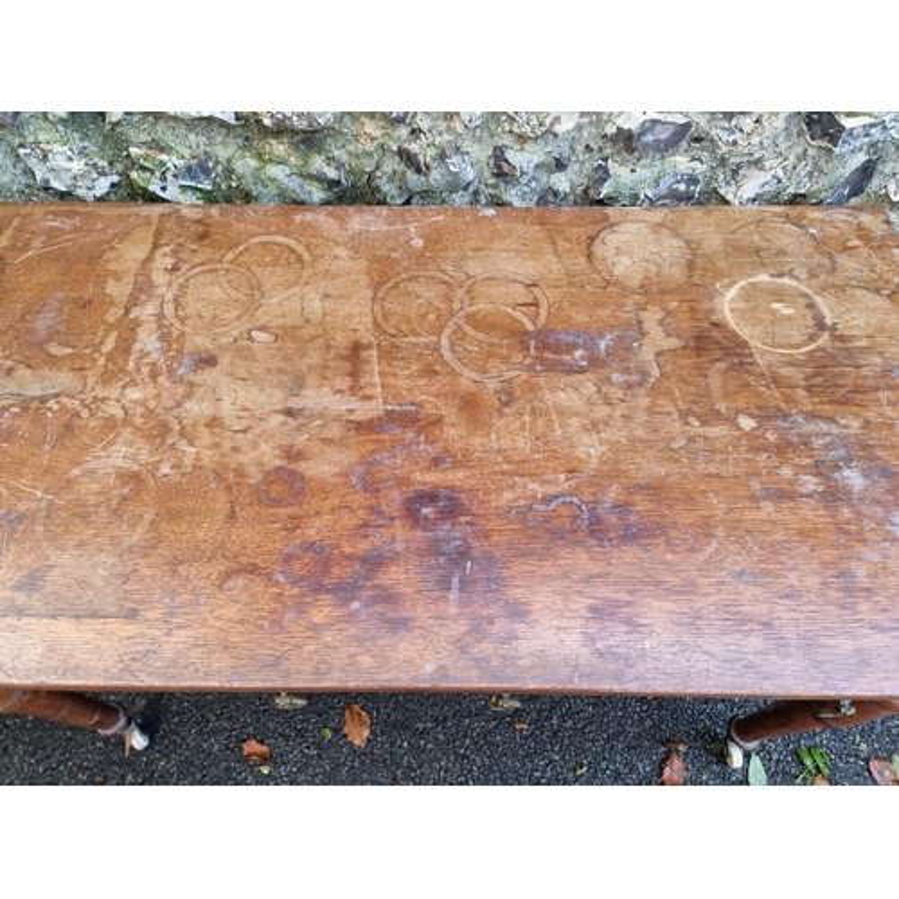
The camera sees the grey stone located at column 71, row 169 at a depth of 1.4 m.
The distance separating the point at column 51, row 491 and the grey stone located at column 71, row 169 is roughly 0.4 m.
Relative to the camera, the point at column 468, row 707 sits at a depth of 1.5 m.
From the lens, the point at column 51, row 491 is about 1.1 m away.
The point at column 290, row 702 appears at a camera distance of 1.5 m.
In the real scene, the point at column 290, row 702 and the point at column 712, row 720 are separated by 0.6 m, point to point.
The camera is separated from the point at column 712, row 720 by 1.5 m.
